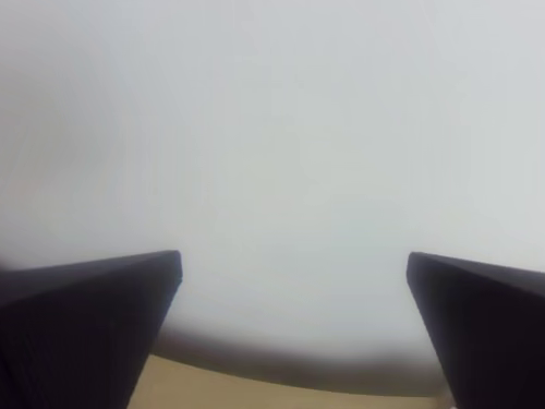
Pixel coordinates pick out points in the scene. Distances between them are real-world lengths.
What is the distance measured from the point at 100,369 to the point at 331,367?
563 mm

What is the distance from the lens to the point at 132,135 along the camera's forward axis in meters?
0.450

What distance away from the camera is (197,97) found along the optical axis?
0.413 metres

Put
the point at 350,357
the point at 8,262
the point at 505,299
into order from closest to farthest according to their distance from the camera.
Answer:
1. the point at 505,299
2. the point at 350,357
3. the point at 8,262

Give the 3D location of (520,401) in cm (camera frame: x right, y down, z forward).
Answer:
(4.6, 4.0, 5.3)

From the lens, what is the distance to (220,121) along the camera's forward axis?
420 millimetres

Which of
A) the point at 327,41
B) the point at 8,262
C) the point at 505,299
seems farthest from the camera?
the point at 8,262

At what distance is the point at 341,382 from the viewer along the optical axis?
1.900ft

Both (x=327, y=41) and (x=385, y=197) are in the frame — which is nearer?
(x=327, y=41)

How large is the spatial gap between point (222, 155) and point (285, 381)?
16.01 inches

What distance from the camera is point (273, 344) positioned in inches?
22.15

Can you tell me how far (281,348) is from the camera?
0.563 metres

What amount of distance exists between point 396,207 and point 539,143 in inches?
7.69

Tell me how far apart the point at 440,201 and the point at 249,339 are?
35.6cm

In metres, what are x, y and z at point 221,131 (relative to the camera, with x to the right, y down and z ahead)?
(-0.059, -0.084, 0.425)

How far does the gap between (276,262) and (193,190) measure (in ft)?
0.466

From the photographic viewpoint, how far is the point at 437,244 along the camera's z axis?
0.439 meters

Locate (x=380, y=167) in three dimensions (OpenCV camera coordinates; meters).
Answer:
(0.122, -0.041, 0.409)

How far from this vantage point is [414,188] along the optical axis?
413 millimetres

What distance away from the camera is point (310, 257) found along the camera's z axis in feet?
1.572

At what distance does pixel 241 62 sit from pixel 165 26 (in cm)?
10.2

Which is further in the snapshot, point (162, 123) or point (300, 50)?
point (162, 123)

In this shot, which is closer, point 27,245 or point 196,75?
point 196,75
